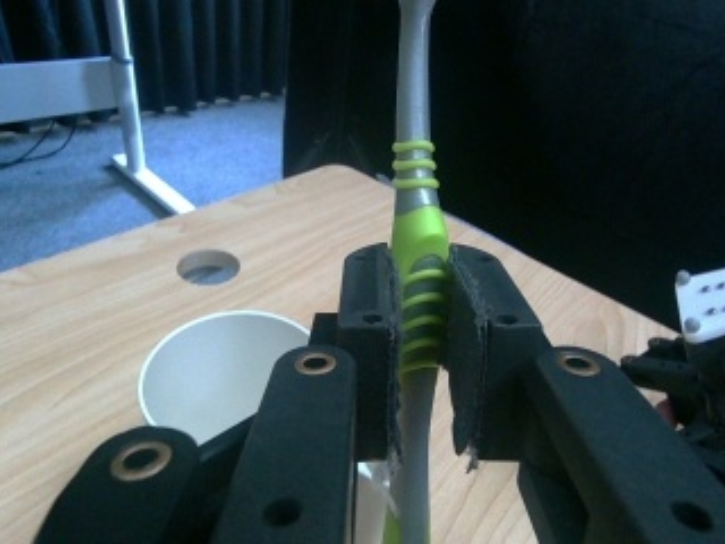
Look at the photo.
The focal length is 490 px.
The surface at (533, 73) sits 1.158 meters from the camera.
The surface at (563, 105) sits 1.143 meters from the camera.
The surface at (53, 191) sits 1.697 meters from the camera.
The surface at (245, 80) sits 2.615 meters from the camera.
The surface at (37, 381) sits 0.297 meters from the camera.
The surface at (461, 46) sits 1.243 meters from the camera.
